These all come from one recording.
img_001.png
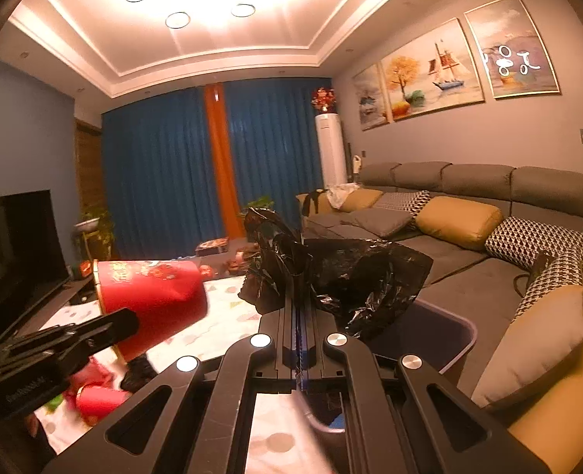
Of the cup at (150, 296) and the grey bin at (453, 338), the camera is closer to the cup.
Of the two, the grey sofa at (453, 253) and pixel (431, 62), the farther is pixel (431, 62).
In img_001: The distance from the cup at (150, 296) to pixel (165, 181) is 338.9 centimetres.
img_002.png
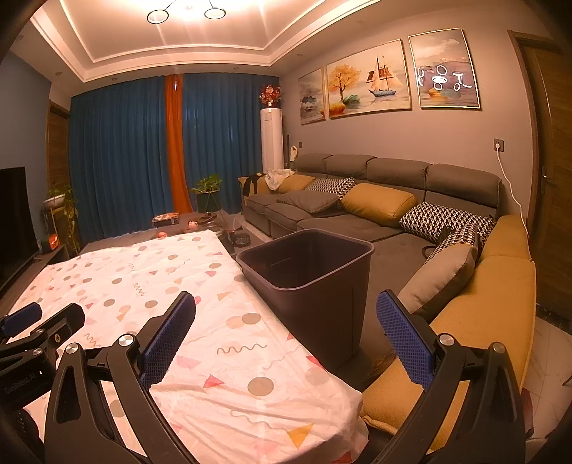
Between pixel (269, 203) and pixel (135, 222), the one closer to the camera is pixel (269, 203).
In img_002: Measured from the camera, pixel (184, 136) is 290.8 centimetres away.
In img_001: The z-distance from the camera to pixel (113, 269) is 13.6 centimetres.
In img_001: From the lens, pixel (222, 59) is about 245.5 centimetres away.
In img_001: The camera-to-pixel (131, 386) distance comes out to 24.3 centimetres.
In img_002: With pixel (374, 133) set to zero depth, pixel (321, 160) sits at 61.9 centimetres.
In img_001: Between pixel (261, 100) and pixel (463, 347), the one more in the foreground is pixel (463, 347).
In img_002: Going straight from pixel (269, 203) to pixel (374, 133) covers 138.6 centimetres.
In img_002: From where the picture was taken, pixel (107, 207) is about 256.7 centimetres away.
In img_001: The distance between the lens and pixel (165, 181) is 297.2 centimetres.
